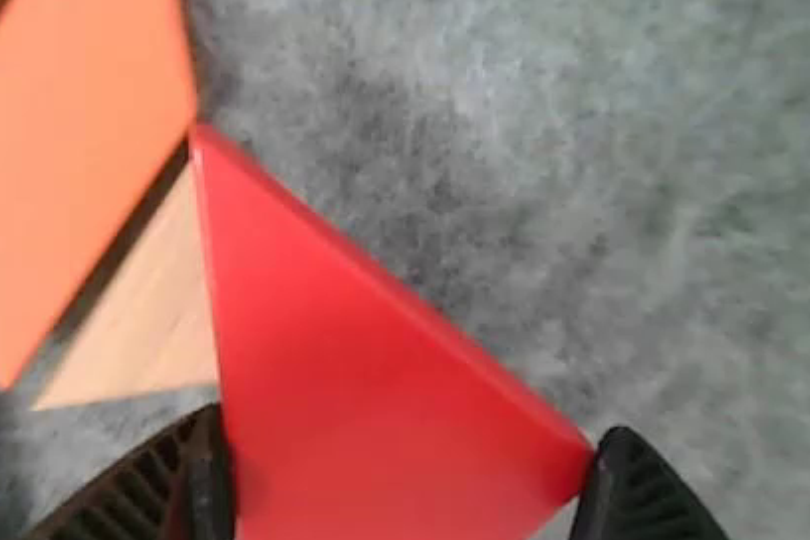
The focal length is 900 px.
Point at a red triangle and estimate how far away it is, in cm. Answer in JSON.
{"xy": [398, 463], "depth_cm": 11.8}
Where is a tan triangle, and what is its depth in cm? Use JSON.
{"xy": [145, 340], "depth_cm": 12.8}
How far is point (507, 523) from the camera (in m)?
0.122
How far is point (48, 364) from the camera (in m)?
0.136
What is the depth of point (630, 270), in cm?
13.2
